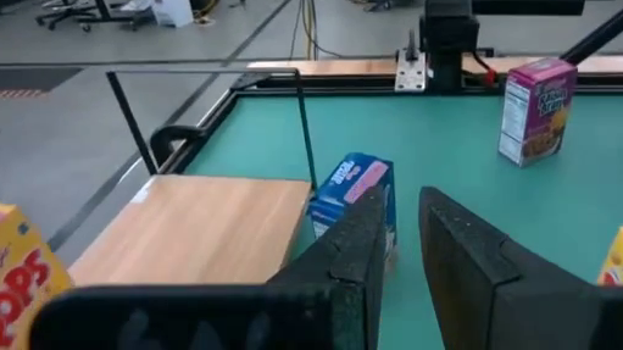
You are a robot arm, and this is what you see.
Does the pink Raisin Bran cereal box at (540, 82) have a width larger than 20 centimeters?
No.
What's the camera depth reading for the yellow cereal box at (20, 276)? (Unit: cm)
25.2
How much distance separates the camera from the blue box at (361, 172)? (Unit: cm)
31.6
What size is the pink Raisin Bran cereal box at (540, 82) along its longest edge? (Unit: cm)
13.4
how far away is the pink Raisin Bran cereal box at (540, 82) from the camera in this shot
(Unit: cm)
44.6
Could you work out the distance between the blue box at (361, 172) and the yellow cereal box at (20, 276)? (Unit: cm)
23.6
